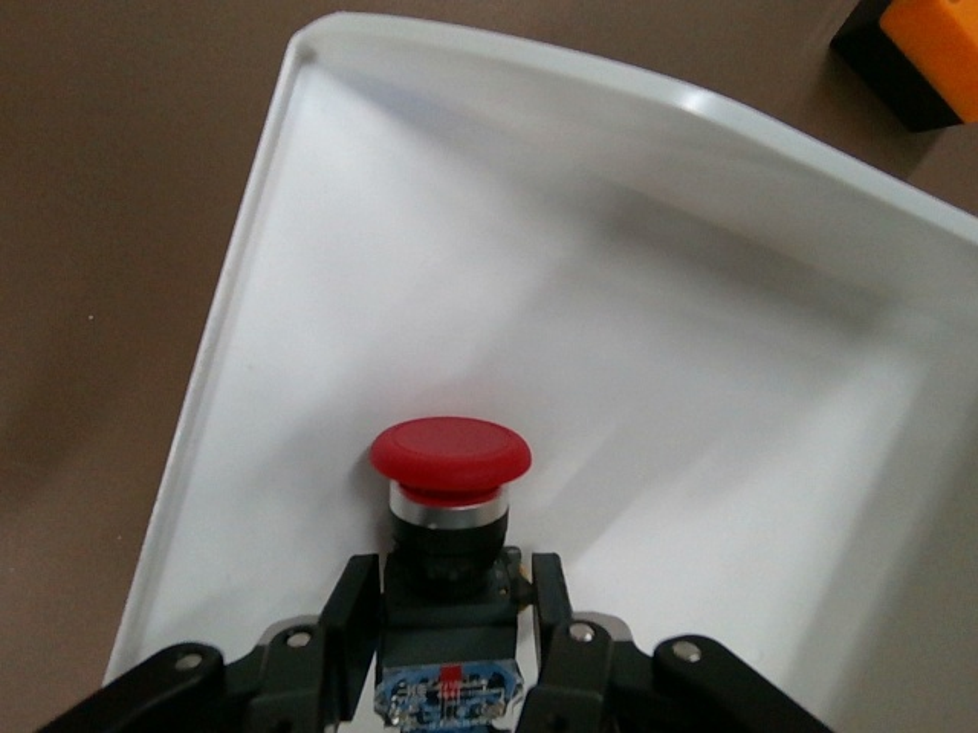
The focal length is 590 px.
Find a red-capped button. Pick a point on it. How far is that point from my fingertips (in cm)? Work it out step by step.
Where the fingertips would meet: pixel (453, 584), depth ≈ 16.4 cm
Red-capped button: pixel (450, 461), depth ≈ 13.7 cm
Ahead = object depth - fingertip depth = 13.7 - 16.4 = -2.7 cm
Right of the fingertips ≈ 0.1 cm
Down from the fingertips ≈ -3.8 cm
Total distance = sqrt(ahead^2 + right^2 + down^2) = sqrt((-2.7)^2 + 0.1^2 + (-3.8)^2) = 4.7 cm
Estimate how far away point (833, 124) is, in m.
0.323
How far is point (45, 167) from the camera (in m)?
0.258
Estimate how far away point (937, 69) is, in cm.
28.3
